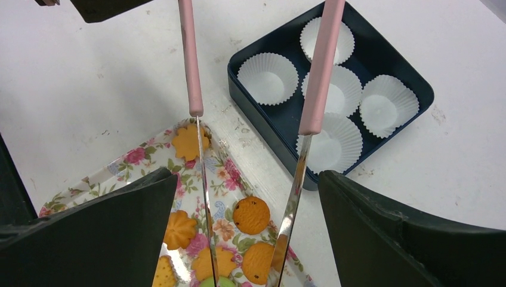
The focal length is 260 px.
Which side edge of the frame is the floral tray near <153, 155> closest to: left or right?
left

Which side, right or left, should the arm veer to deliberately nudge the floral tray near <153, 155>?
left

